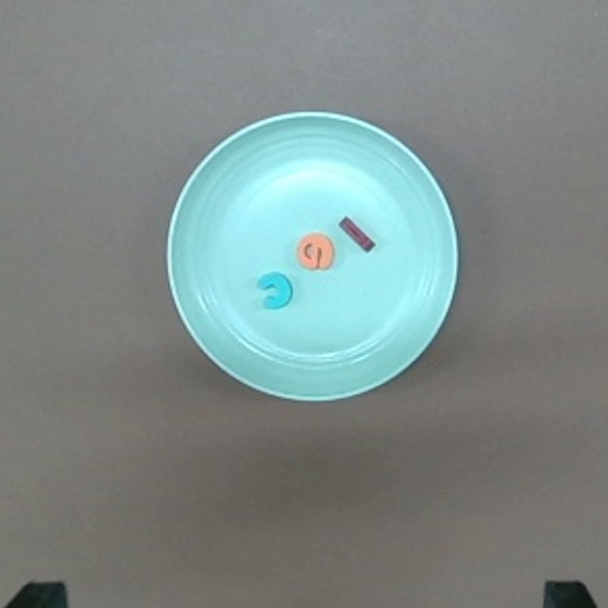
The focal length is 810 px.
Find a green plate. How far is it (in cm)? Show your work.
Pixel: (291, 177)
Endpoints: (169, 256), (457, 256)
Apparent size = 457 − 169 = 288 px
Physical size ≈ 19.6 cm
Depth = focal length × physical size / apparent size = 810 × 19.6 / 288 = 55.1 cm
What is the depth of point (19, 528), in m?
0.605
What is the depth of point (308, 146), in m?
0.552
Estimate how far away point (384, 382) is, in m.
0.589
